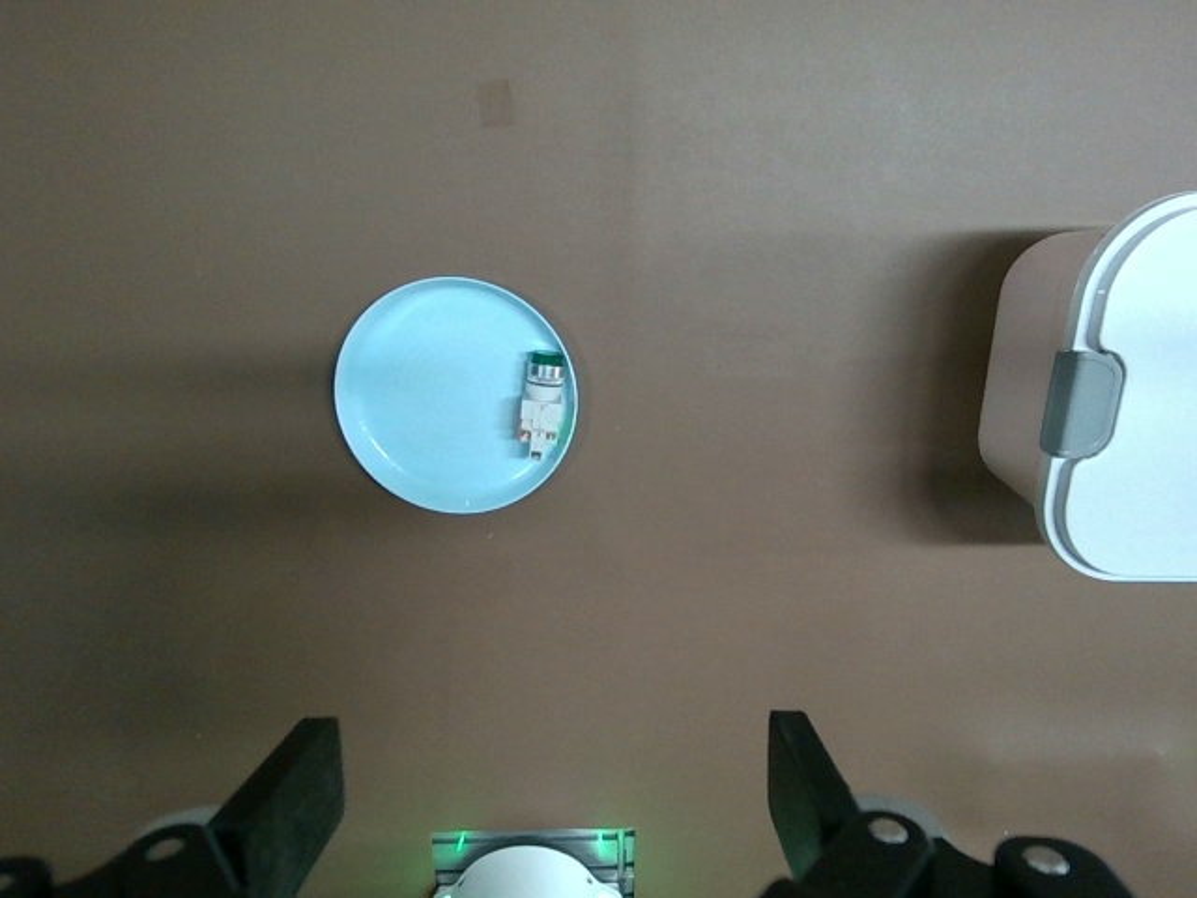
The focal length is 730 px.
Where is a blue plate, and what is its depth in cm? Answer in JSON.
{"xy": [434, 360], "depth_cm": 55.9}
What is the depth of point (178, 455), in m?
0.580
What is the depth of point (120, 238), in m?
0.529
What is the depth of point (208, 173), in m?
0.518
